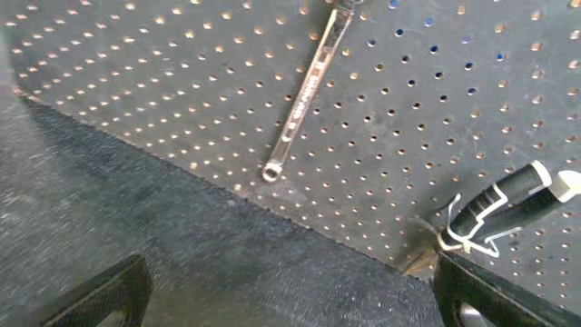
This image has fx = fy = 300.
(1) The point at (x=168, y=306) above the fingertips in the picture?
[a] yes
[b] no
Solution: [b] no
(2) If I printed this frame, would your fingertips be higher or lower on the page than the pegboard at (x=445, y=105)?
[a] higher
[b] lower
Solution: [b] lower
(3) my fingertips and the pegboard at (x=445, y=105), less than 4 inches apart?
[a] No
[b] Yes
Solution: [a] No
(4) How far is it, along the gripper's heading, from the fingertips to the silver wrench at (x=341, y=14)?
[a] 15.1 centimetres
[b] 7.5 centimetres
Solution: [a] 15.1 centimetres
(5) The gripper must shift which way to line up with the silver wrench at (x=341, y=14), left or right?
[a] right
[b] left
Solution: [a] right
